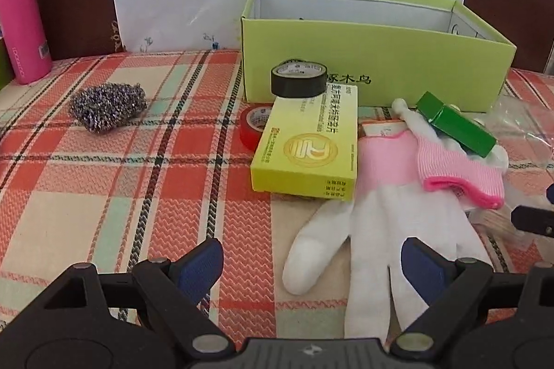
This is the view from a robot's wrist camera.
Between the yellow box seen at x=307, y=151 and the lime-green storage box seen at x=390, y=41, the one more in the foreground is the yellow box.
